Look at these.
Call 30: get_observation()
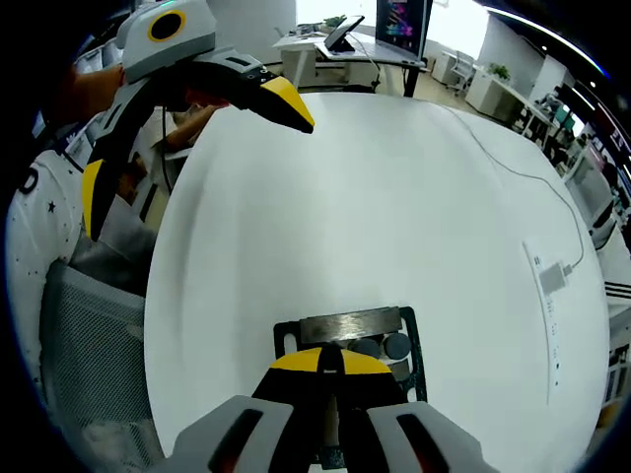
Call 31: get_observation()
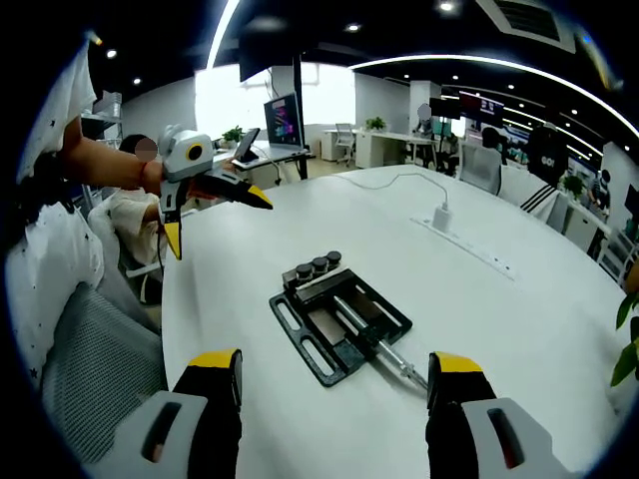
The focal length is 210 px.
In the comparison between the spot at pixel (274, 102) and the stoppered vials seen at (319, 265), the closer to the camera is the stoppered vials seen at (319, 265).
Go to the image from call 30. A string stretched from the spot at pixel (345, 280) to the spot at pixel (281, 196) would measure 13.4 centimetres.
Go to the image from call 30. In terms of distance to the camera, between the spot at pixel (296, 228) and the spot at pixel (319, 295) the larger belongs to the spot at pixel (296, 228).
